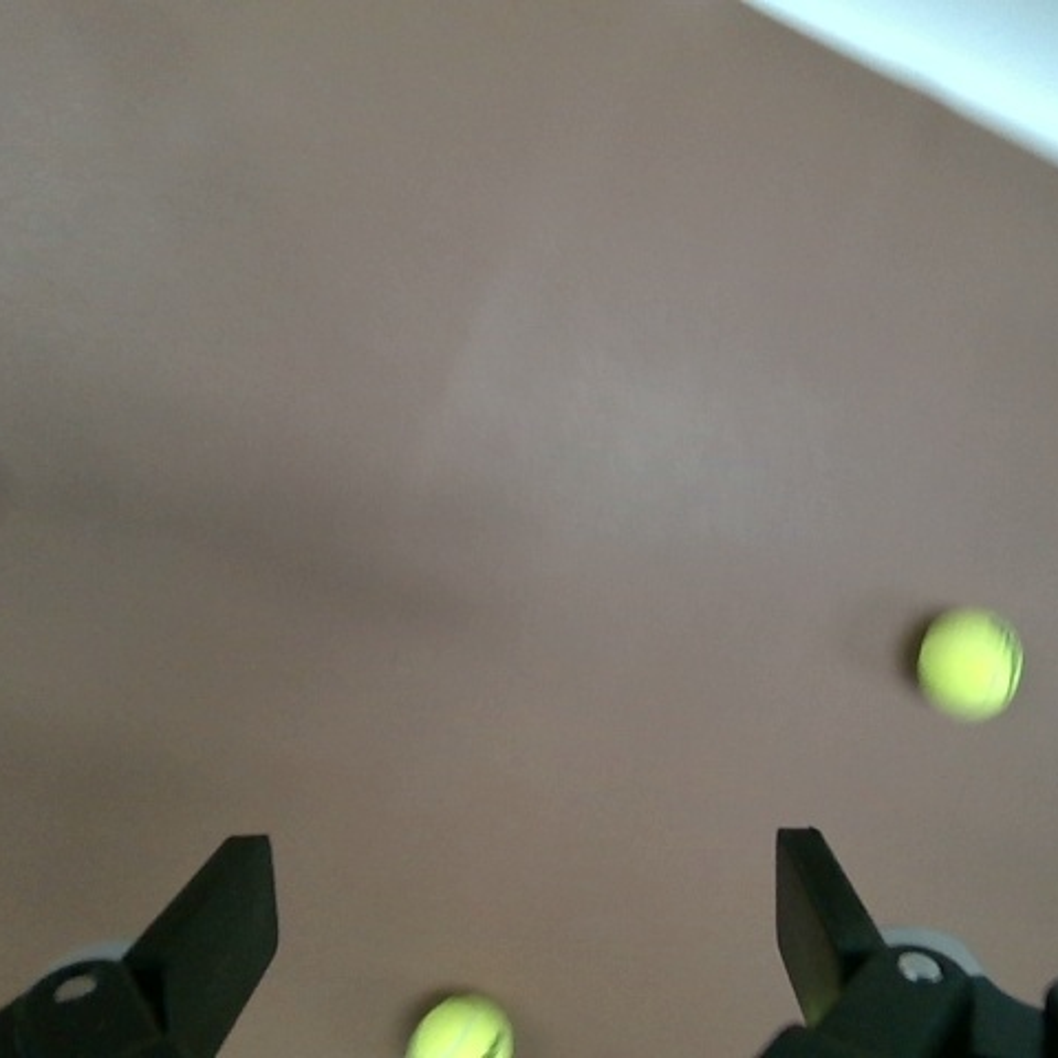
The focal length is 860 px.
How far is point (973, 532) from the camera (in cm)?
62.5
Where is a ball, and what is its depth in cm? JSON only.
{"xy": [970, 651], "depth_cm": 58.0}
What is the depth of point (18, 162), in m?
0.535
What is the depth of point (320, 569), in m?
0.582
